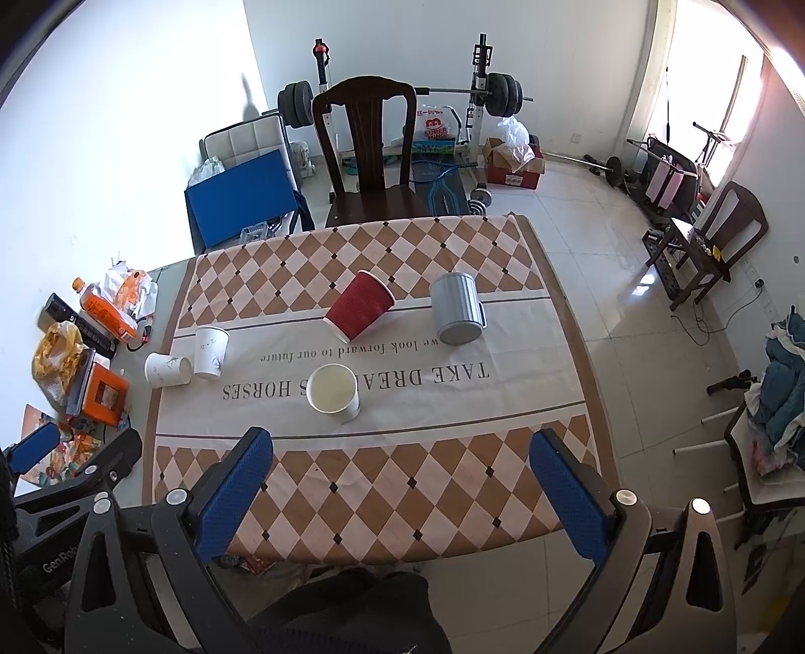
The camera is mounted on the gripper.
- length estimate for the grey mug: 12 cm.
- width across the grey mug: 8 cm.
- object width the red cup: 7 cm.
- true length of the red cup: 12 cm.
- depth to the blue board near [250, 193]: 110 cm.
